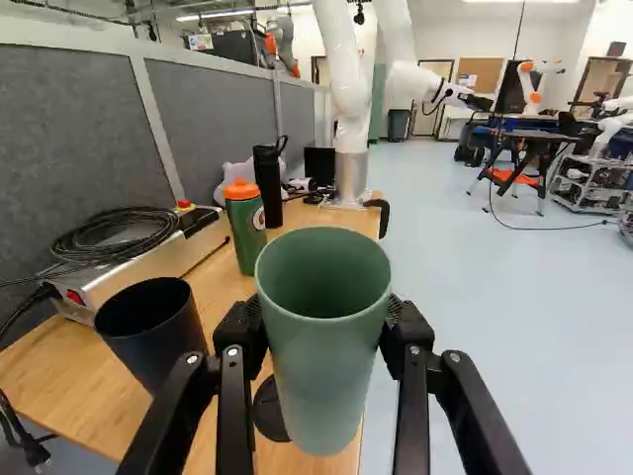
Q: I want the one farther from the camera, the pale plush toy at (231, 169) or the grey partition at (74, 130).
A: pale plush toy
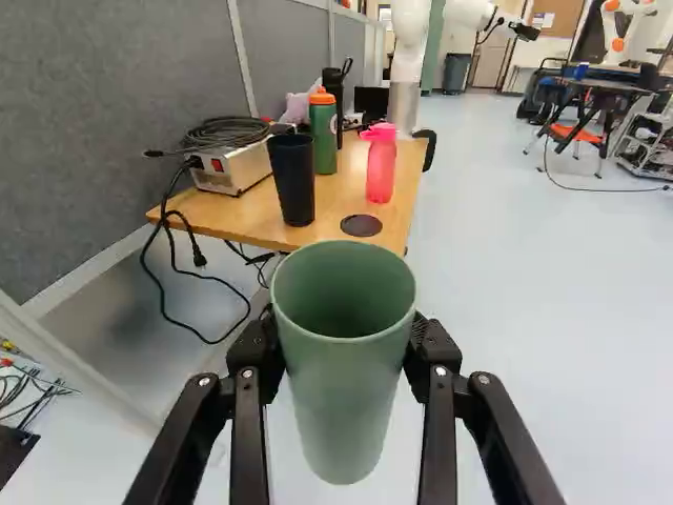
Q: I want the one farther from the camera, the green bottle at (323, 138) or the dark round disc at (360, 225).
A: green bottle
